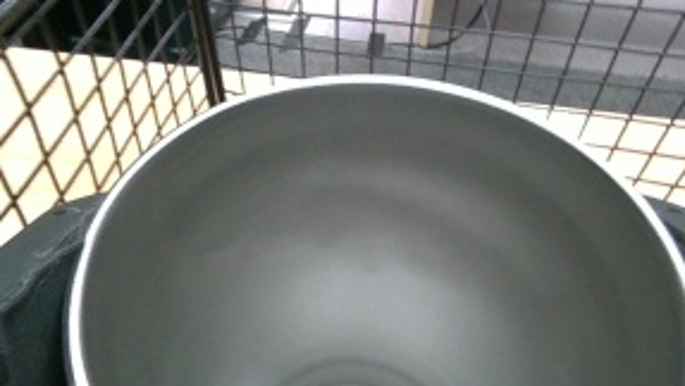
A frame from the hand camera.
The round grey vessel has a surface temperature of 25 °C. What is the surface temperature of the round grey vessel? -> The surface temperature of the round grey vessel is 25 °C.
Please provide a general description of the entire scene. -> A large, round, grey vessel with a smooth interior and a bright rim fills most of the view. Dark structures are visible at its left and right sides. Behind it stands a dark mesh barrier, through which a pale surface and a grey area can be seen.
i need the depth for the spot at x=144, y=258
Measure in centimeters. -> 7.8 centimetres.
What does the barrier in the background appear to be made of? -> Dark metal wire
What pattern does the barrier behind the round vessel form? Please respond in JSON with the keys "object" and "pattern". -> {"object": "barrier", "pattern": "crisscross grid"}
